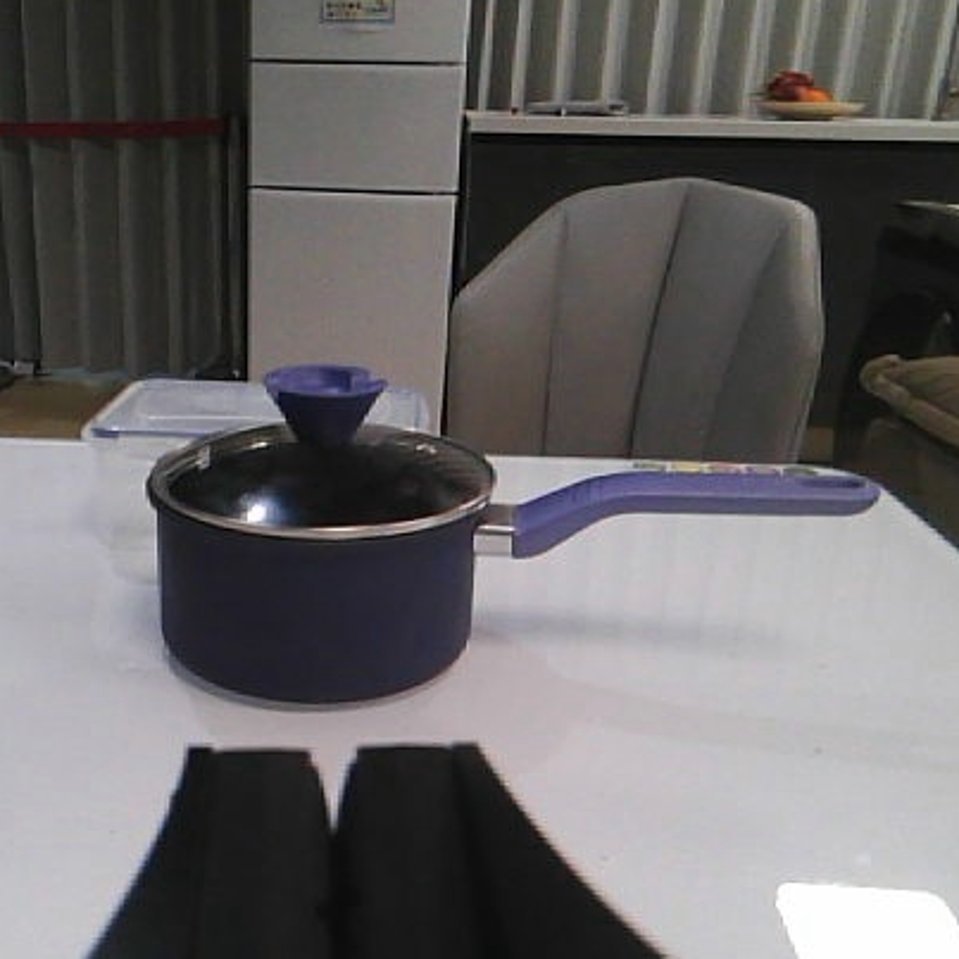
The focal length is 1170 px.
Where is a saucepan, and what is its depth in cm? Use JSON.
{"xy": [322, 538], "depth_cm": 53.3}
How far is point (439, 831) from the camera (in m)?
0.104
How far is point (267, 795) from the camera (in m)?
0.105
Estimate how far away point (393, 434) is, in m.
0.653
